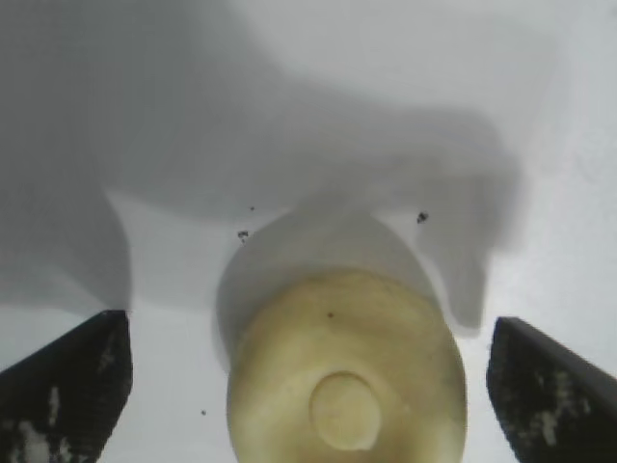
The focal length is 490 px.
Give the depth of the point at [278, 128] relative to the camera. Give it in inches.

4.7

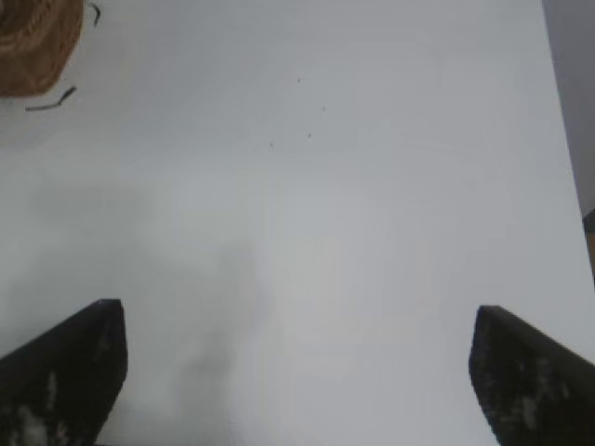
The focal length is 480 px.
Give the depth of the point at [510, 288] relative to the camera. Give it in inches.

15.1

